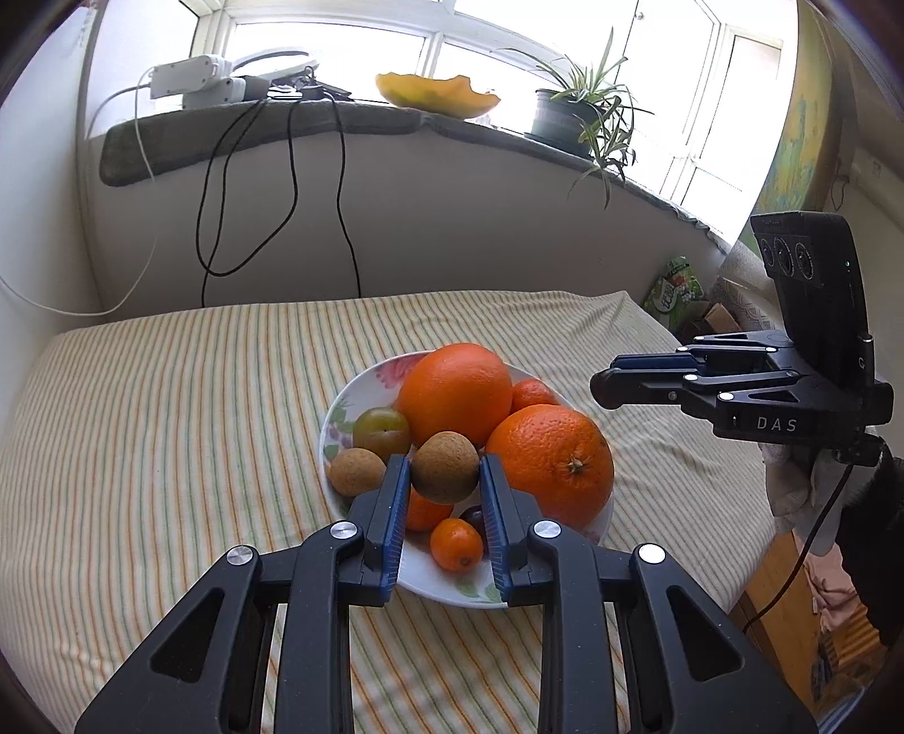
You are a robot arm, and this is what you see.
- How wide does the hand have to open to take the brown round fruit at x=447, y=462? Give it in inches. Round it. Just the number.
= 1
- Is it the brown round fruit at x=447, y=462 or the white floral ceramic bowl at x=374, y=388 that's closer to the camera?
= brown round fruit
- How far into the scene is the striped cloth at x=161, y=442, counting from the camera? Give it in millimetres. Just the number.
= 172
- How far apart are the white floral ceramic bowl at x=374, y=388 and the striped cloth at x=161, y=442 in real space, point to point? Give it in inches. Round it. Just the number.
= 6
